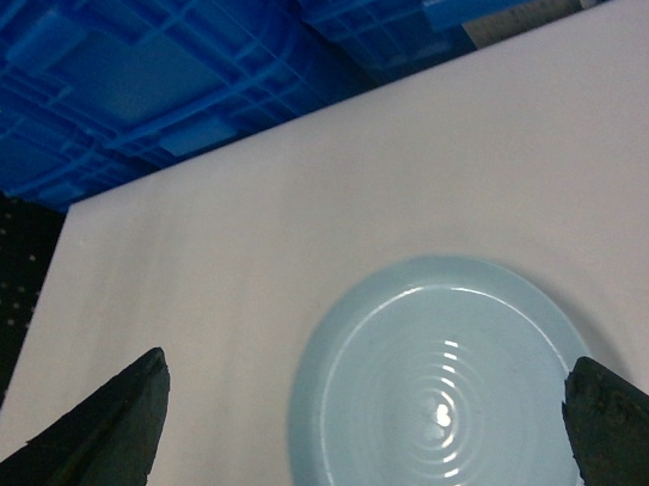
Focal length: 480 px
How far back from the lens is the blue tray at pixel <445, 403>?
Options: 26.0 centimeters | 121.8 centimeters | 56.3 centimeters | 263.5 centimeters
26.0 centimeters
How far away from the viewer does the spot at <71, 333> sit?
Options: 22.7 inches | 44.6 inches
22.7 inches
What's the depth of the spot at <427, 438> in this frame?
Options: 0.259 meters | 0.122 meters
0.259 meters
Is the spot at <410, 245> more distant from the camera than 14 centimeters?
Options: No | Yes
Yes
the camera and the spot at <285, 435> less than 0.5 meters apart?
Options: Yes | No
Yes
